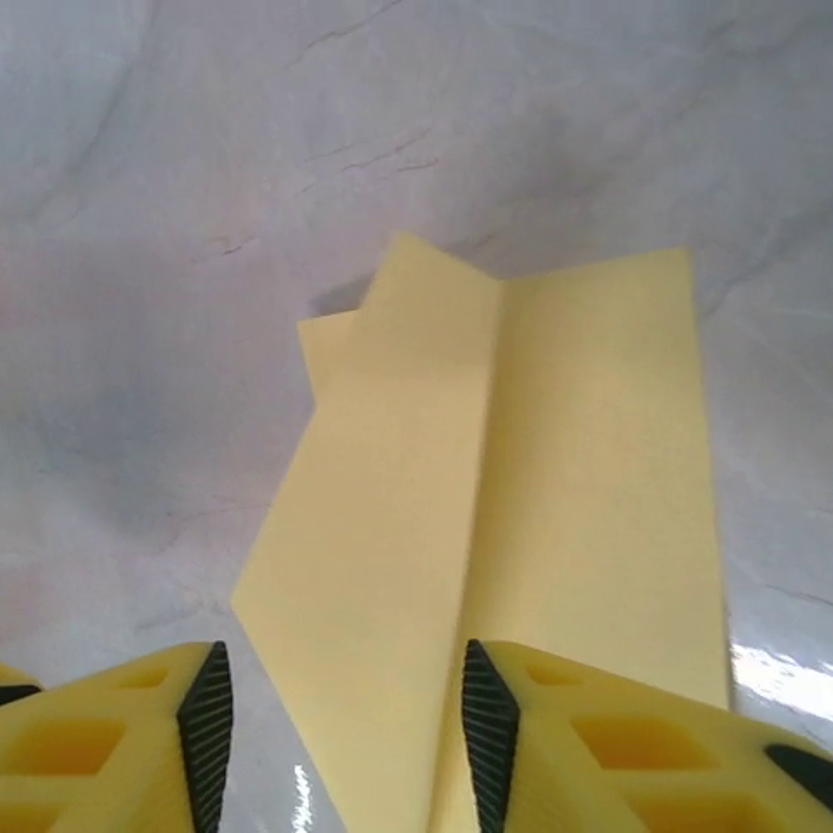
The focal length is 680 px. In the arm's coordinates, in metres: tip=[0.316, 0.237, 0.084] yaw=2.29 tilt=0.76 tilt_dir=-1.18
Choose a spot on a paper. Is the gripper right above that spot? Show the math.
Paper: at (592, 563)
Where the gripper would land: (581, 516)
Offset right in the image ≈ 0.003 m
Offset up in the image ≈ -0.010 m
Image right, in the arm's axes = (cos(yaw), sin(yaw)) = (cos(2.29), sin(2.29)) = (-0.659, 0.752)
Image up, in the arm's axes = (-sin(yaw), cos(yaw)) = (-0.752, -0.659)
Move = offset right * image right + offset up * image up = 0.003 * (-0.659, 0.752) + (-0.010) * (-0.752, -0.659) = (0.006, 0.009) m
Target = tip + move = (0.316, 0.237) + (0.006, 0.009) = (0.322, 0.246) m
Distance to move = sqrt(0.006^2 + 0.009^2) = 0.011 m
Lined up (within 0.02 m)? 0.011 < 0.02, so yes
